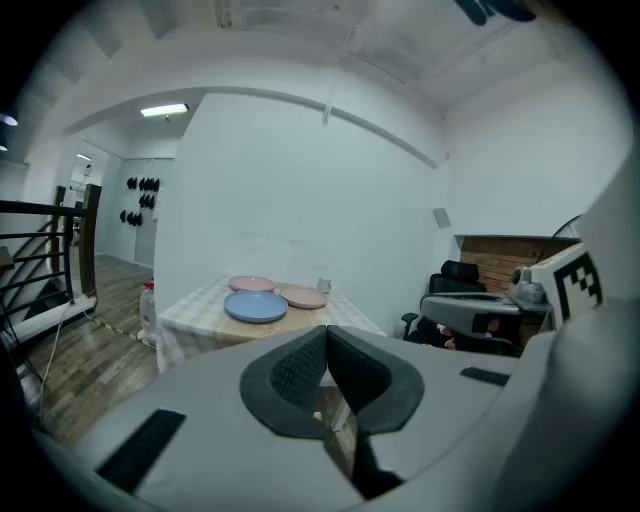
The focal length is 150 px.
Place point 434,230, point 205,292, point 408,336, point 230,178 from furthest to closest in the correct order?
1. point 434,230
2. point 408,336
3. point 230,178
4. point 205,292

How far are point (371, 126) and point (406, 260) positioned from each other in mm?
1219

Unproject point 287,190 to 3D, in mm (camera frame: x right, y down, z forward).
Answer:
(-233, -421, 931)

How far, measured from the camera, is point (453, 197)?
47.75 inches

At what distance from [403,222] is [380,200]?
0.975ft

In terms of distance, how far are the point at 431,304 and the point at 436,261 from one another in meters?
1.61

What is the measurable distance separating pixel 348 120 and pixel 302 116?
38.3cm

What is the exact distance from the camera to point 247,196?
86.8 centimetres

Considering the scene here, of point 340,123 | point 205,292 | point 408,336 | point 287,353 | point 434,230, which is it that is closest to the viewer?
point 287,353

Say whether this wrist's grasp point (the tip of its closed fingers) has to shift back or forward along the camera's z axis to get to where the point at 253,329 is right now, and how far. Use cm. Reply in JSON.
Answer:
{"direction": "forward", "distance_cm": 30.6}

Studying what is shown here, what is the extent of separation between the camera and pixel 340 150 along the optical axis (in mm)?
996

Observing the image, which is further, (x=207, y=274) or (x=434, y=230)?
(x=434, y=230)

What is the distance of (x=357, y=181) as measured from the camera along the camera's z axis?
105.5 cm

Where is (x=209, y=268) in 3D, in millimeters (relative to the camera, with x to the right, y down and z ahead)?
(-736, 91, 841)

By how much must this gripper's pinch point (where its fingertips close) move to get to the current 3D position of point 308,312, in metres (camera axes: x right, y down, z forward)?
(-0.070, 0.197, 0.513)

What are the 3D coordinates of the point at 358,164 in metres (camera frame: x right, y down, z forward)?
(0.273, -0.695, 1.045)

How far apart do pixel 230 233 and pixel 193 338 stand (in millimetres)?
683

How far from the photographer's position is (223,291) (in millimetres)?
623

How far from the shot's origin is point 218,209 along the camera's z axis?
0.83m

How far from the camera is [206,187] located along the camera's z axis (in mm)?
788

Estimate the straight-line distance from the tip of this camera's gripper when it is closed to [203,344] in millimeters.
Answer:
493

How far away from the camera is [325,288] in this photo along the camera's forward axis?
92.2cm

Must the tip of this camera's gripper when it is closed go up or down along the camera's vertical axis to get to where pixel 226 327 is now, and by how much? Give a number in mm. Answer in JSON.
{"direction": "down", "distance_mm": 167}

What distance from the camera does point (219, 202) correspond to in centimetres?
82.4

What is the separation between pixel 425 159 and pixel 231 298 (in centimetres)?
194.0

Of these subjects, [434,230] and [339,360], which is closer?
[339,360]
